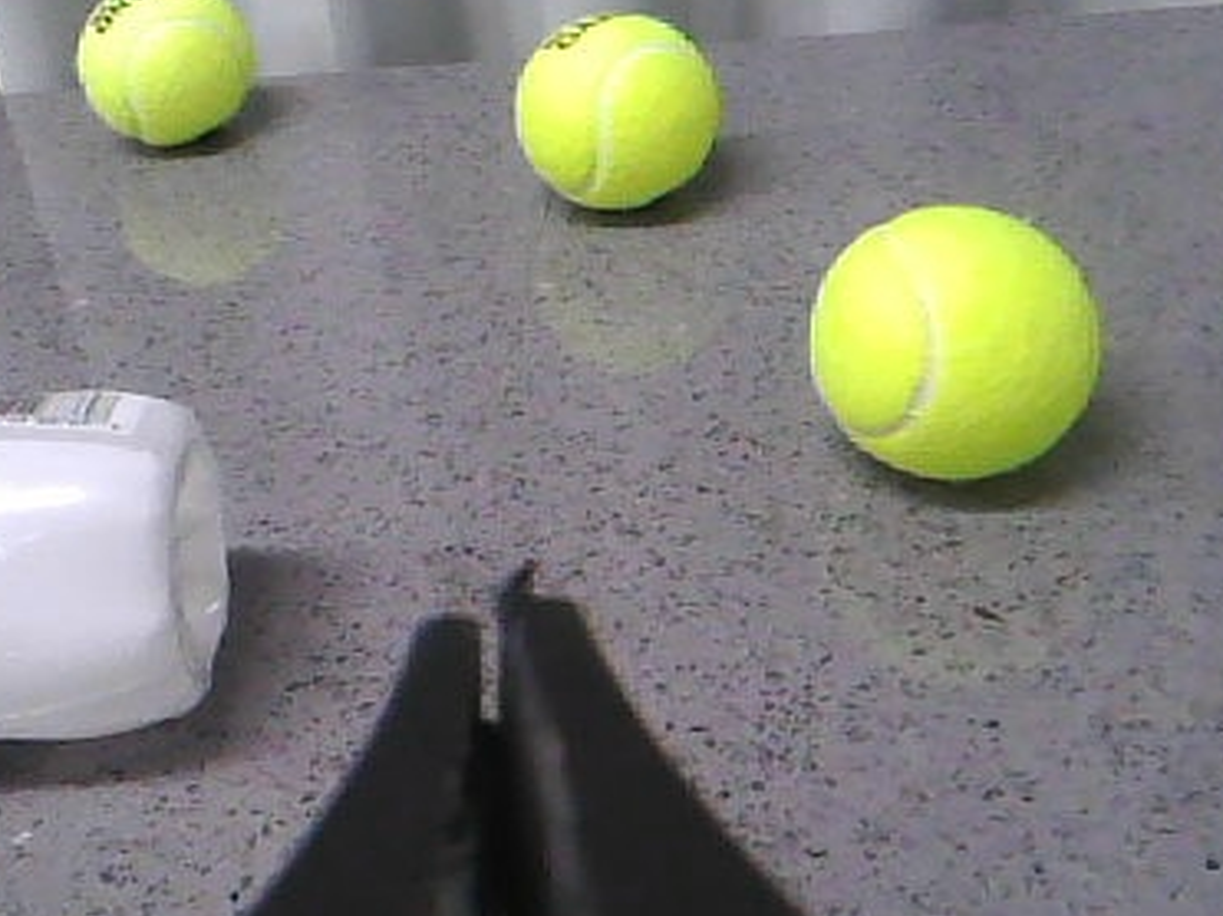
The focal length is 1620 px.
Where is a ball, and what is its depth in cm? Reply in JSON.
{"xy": [954, 321], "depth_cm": 36.7}
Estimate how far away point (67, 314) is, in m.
0.540
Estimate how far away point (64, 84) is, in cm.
74.8
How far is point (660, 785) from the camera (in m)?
0.088
